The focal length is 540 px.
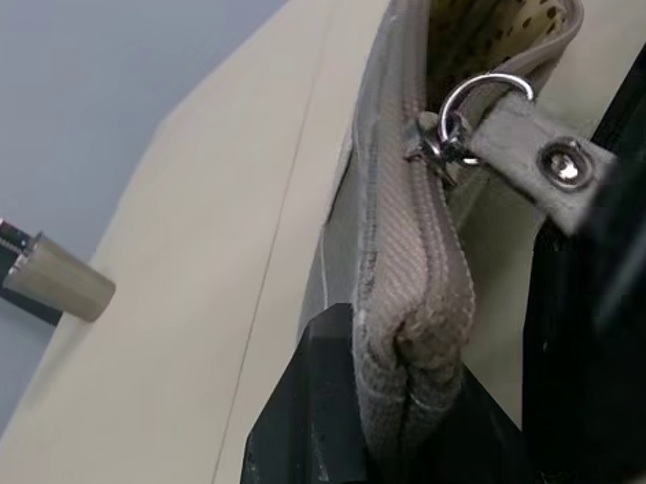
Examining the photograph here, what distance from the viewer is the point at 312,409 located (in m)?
0.064

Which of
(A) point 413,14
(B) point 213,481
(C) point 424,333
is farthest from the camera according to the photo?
(B) point 213,481

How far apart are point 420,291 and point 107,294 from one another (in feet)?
1.678

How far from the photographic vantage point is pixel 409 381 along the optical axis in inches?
2.31

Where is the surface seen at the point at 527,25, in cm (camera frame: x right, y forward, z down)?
(4.8, 13.2, -5.1)

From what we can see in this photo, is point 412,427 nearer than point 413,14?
Yes

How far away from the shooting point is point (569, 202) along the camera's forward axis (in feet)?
0.232

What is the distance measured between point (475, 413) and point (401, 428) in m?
0.012

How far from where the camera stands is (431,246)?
6.4cm

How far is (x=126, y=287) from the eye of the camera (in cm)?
50.3

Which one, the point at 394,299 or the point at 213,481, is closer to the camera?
the point at 394,299

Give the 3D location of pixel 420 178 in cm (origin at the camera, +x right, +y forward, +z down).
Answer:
(1.3, 7.5, -0.9)

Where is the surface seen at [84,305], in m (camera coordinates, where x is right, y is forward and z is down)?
(-0.225, 0.506, 0.060)

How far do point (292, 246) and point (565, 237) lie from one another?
0.240 metres

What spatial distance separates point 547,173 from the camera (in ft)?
0.235

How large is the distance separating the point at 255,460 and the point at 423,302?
0.027 meters

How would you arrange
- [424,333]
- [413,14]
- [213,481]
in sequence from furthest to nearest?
[213,481] > [413,14] > [424,333]

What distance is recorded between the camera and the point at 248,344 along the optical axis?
0.913ft

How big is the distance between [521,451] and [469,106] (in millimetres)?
47

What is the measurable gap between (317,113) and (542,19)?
0.903ft

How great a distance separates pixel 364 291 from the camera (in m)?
0.062

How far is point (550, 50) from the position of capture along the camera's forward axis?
0.407 feet
